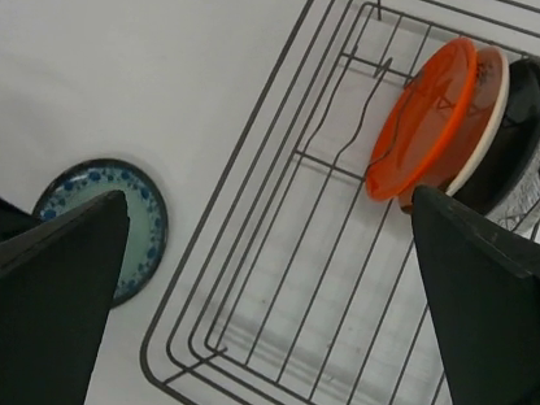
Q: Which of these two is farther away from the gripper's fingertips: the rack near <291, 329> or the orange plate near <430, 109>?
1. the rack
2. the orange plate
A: 1. the rack
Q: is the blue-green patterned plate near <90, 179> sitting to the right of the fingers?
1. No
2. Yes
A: 1. No
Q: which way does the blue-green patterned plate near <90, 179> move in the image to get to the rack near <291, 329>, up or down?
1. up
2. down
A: 2. down
